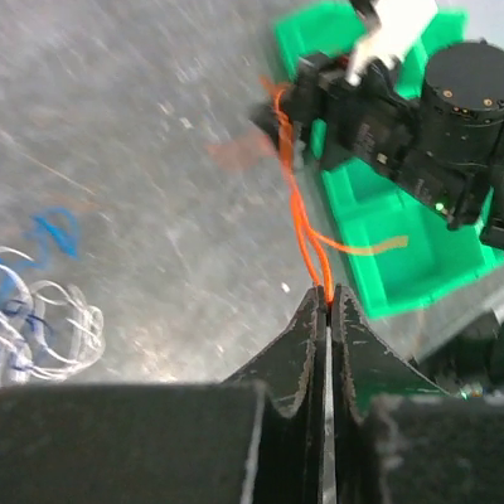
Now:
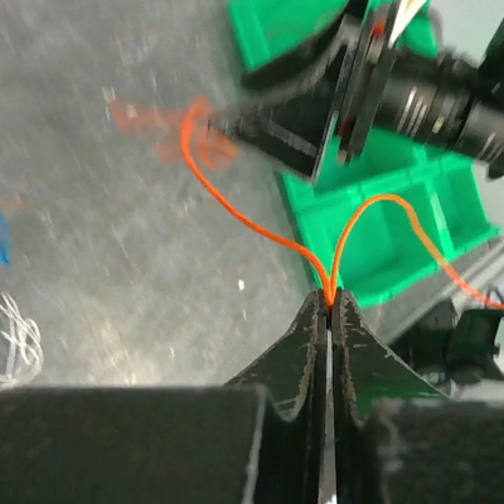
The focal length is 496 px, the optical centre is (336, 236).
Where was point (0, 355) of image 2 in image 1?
[65, 341]
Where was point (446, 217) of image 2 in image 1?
hidden
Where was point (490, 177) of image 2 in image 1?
moved
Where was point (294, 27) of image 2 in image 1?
[335, 48]
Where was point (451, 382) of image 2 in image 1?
[496, 392]
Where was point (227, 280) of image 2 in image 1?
[272, 282]
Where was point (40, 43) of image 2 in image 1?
[108, 63]
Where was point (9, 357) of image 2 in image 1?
[73, 342]
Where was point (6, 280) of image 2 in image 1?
[74, 273]
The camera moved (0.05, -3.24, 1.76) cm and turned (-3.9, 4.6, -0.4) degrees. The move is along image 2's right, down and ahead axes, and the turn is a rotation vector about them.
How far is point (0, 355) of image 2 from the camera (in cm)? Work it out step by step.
In image 1: (65, 341)
Lens distortion: small
Corrected for the turn = (65, 341) rotated by (3.9, -4.6, 0.4) degrees = (14, 308)
Disparity in y = 308 - 355 = -47 px
Pixels from centre = 308 - 236 = 72 px
Depth = (focal length * move down - pixels from centre * move ahead) / disparity = (496 * (-3.24) - 72 * 1.76) / (-47) = (-1607.04 - 126.72) / (-47) = -1733.76 / (-47) = 36.9 cm
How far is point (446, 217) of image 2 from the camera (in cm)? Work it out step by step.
In image 1: hidden, so can't triangulate
Estimated depth ≈ 76.8 cm
